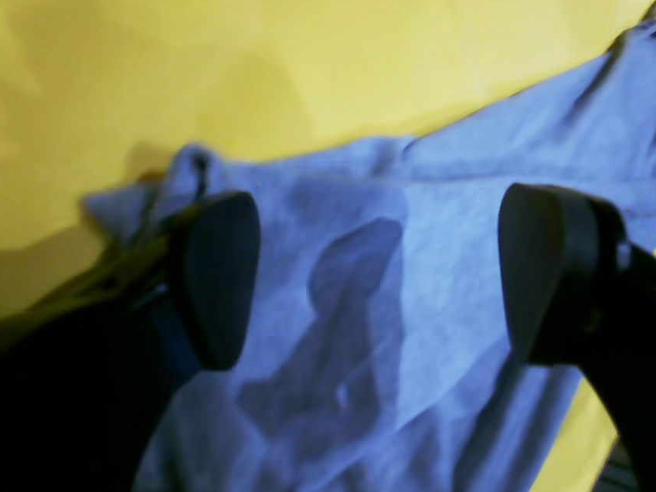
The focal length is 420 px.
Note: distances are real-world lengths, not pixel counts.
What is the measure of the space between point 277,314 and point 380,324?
4.0cm

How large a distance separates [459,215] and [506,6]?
5.63 inches

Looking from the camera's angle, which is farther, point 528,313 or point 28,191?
point 28,191

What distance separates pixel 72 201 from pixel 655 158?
0.387 meters

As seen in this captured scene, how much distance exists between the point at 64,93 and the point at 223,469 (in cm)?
11.4

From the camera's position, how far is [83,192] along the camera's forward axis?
12.3 centimetres

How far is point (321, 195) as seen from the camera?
0.500ft

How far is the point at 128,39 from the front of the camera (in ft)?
0.430

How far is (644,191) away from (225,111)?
0.322 meters

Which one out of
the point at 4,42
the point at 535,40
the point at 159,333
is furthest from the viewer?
the point at 535,40

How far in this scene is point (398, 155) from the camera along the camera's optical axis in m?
0.179

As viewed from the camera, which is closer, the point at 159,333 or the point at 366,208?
the point at 159,333

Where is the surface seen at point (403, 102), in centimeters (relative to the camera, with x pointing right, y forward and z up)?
(3.5, 18.8, 6.5)

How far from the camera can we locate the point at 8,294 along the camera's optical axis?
115 millimetres

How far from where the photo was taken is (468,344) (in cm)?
17.9

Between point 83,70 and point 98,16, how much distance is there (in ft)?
0.056

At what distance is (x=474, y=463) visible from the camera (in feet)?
0.575

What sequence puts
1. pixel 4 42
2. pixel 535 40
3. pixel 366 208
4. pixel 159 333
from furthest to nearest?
pixel 535 40 > pixel 366 208 > pixel 4 42 > pixel 159 333

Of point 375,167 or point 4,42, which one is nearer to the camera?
point 4,42

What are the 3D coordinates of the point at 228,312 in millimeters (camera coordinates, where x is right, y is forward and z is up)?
(-21, 95, -14)

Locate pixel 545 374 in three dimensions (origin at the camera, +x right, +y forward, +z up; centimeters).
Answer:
(11.9, 21.4, -7.1)

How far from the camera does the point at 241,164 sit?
143 millimetres

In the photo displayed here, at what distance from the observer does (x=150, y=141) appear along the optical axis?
5.20 inches
